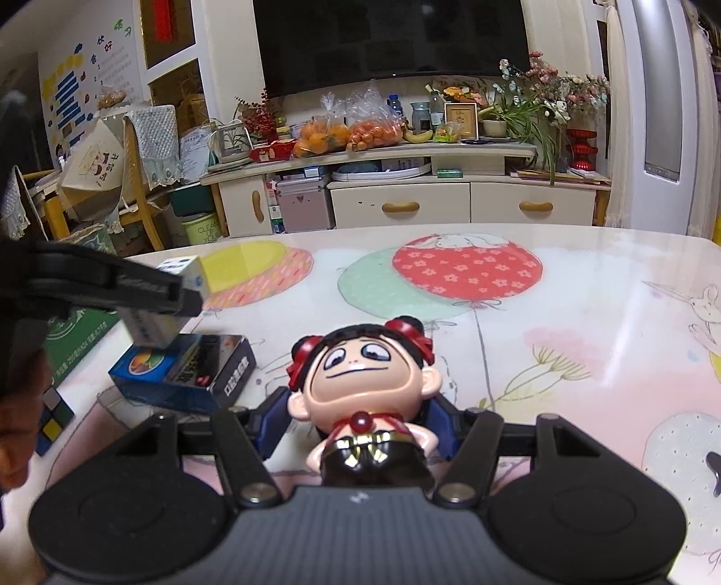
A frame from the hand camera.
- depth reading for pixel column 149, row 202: 129.4 centimeters.
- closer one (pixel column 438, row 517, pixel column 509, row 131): Pixel column 438, row 517.
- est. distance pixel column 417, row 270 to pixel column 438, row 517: 25.2 centimeters.
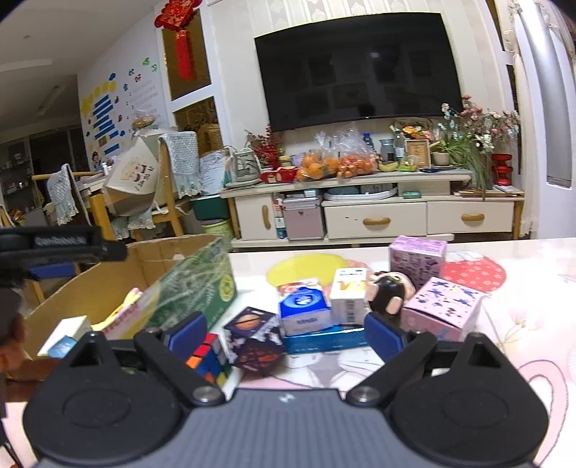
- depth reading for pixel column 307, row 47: 120.8 centimeters.
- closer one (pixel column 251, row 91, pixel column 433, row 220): Pixel column 433, row 220.
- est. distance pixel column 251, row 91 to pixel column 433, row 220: 129.3 centimeters.
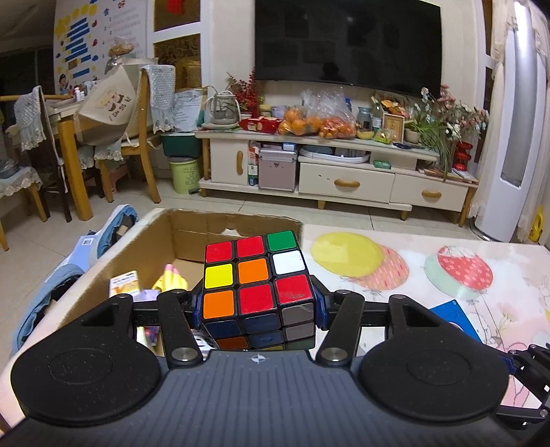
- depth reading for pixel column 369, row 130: 135.5 centimeters.
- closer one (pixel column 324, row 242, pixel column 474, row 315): Pixel column 474, row 315.
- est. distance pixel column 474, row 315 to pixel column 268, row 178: 121.9 centimeters.
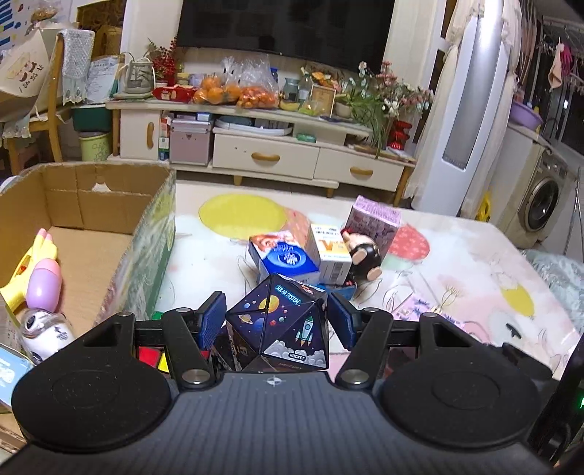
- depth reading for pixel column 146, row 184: 27.6 centimeters.
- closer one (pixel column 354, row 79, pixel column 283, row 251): Pixel column 283, row 251.
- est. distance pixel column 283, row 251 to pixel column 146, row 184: 16.6 centimeters.
